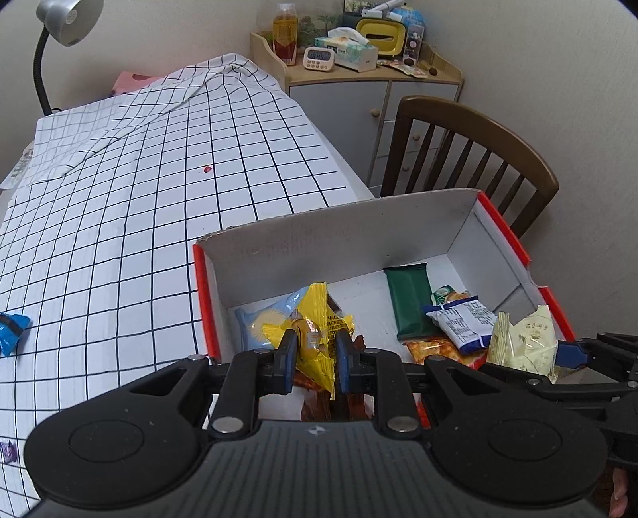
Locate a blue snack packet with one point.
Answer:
(10, 327)

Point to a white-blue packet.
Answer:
(463, 323)

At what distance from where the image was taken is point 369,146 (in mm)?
859

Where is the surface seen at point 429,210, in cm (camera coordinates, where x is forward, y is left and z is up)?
(27.6, -11.1, 5.4)

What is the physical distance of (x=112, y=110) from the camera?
0.553m

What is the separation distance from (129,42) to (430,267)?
0.982 meters

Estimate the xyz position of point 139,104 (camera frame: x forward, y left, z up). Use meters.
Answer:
(0.564, 0.436, 0.397)

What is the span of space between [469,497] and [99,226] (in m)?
0.487

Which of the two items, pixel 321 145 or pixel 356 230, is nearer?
pixel 356 230

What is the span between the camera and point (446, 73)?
0.777 meters

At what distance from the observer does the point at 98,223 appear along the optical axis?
0.362 metres

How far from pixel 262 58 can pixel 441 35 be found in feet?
2.068

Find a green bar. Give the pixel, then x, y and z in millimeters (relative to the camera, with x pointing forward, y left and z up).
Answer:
(409, 297), at (307, -100, -35)

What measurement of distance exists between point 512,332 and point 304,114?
534 mm

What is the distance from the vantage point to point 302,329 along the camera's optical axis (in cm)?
14.7

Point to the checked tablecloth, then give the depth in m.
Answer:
(140, 199), 0.392 m

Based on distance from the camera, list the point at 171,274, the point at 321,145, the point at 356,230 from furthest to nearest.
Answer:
the point at 321,145 → the point at 171,274 → the point at 356,230

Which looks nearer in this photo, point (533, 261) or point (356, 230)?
point (356, 230)

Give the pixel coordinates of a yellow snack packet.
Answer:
(315,339)

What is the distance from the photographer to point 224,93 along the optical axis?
589 mm

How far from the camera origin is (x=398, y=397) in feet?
0.231

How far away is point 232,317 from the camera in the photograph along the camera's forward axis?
0.292 meters

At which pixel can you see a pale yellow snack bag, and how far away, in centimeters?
(522, 337), 15.8 centimeters
